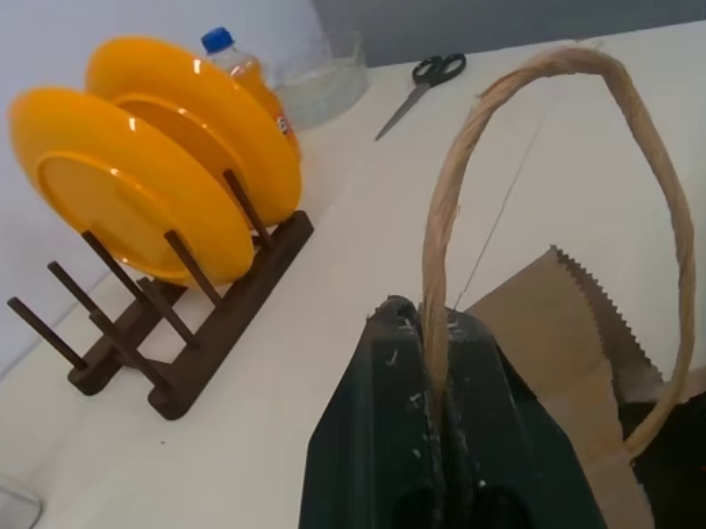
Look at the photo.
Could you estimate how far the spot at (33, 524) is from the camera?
35.2 centimeters
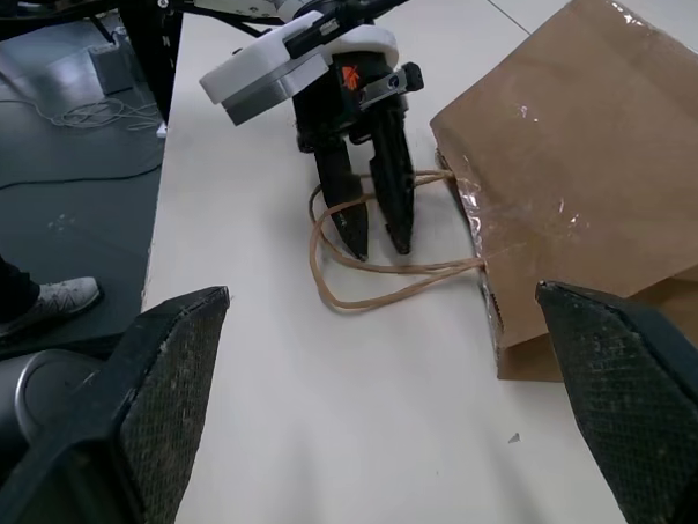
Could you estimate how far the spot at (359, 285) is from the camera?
24.6 centimeters
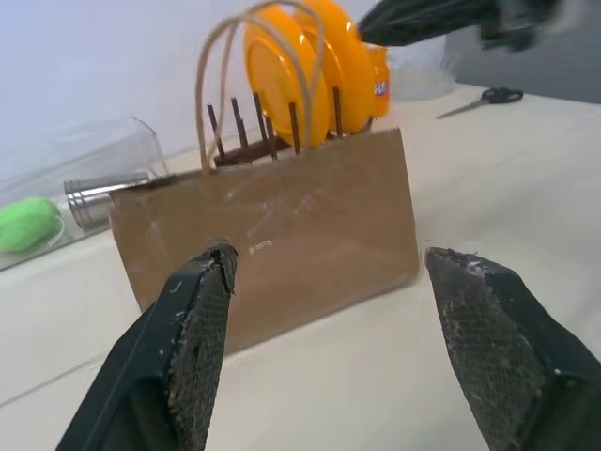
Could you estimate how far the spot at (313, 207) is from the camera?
25.7 centimeters
